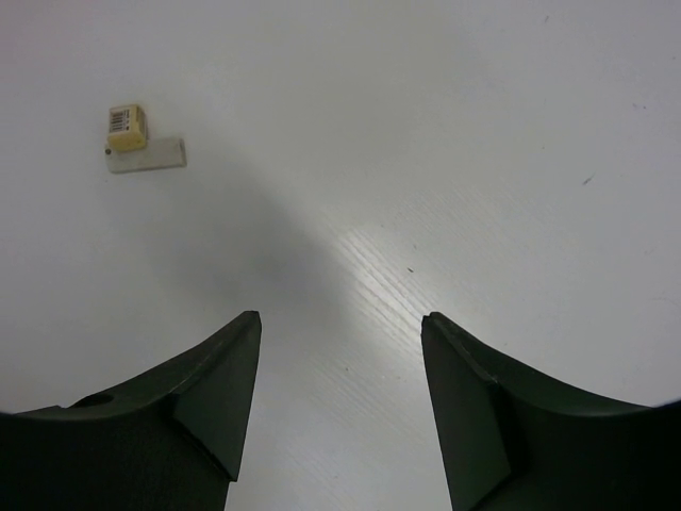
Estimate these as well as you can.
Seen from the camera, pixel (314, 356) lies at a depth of 32.0 centimeters.
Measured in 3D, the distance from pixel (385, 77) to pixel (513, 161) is 12.0 centimeters.
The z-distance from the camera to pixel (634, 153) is 33.8 centimeters.
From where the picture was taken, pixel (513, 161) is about 33.0 centimeters away.
